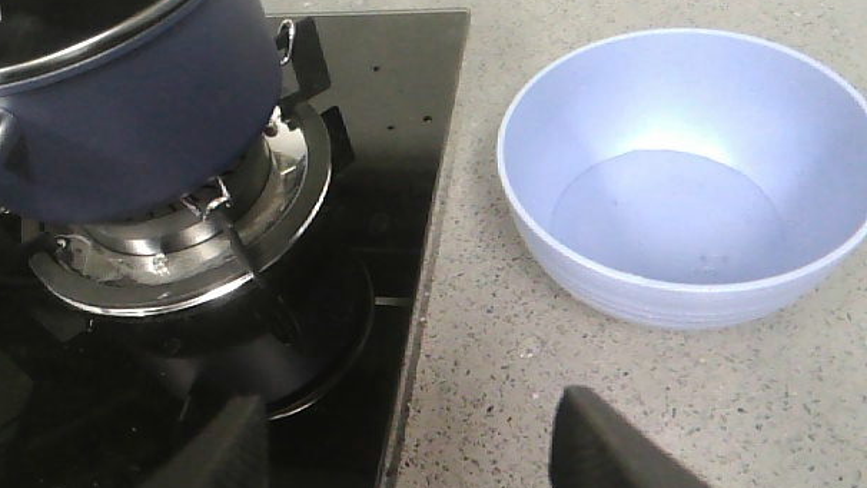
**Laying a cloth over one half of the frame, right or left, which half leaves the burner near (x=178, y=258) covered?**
left

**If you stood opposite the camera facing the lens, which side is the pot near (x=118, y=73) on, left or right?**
right

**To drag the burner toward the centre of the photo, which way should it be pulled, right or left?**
right

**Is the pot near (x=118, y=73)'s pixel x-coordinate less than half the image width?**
yes

